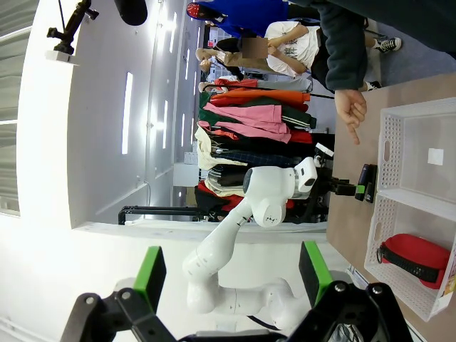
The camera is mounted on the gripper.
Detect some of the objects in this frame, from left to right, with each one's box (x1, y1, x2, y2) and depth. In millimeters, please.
1. white square paper: [184, 152, 198, 165]; 5380 mm
2. clothing rack: [197, 85, 334, 224]; 1930 mm
3. pink jacket: [198, 121, 291, 143]; 1823 mm
4. pink jacket: [204, 103, 290, 134]; 1799 mm
5. orange jacket: [210, 88, 310, 111]; 1863 mm
6. white plastic basket: [365, 98, 456, 321]; 512 mm
7. black sneaker: [366, 81, 382, 91]; 1790 mm
8. black sneaker: [375, 38, 402, 53]; 1468 mm
9. red pouch: [377, 234, 450, 289]; 395 mm
10. white square paper: [428, 148, 444, 165]; 444 mm

